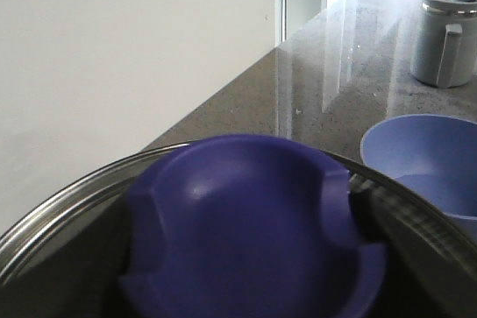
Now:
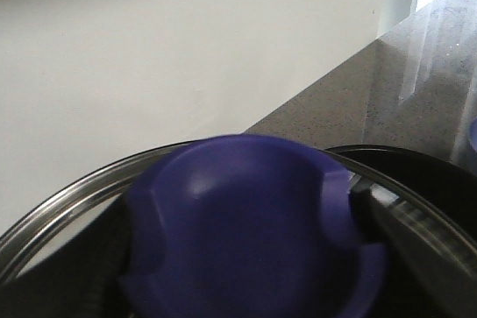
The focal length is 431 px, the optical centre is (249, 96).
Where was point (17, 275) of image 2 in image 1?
on the gripper
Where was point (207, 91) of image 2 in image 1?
[34, 133]
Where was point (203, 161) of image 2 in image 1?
moved
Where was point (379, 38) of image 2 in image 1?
[277, 47]
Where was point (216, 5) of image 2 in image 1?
[25, 19]
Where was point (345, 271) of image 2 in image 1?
on the gripper
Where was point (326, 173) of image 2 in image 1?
on the gripper
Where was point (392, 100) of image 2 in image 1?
[289, 115]
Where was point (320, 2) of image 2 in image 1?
[194, 9]
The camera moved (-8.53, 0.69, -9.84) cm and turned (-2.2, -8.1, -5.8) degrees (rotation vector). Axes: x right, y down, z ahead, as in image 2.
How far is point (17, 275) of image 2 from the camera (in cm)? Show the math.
In image 1: it moves with the camera, so can't triangulate
Depth by eye ≈ 7.0 cm
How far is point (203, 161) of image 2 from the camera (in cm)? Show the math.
In image 1: it moved, so can't triangulate
Depth by eye ≈ 11.0 cm
